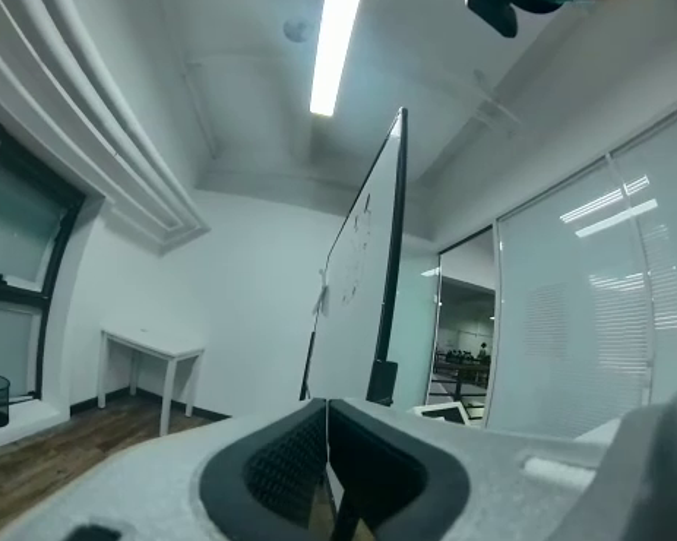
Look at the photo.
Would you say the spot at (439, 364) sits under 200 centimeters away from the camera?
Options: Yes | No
No
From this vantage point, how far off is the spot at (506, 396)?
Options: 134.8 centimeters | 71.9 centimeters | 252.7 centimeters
134.8 centimeters
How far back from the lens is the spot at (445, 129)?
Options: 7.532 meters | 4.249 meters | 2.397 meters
2.397 meters
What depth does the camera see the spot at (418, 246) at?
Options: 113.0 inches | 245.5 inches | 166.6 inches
113.0 inches
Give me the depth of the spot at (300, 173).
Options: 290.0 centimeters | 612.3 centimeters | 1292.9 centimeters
290.0 centimeters
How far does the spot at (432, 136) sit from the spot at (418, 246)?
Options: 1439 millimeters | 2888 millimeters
1439 millimeters
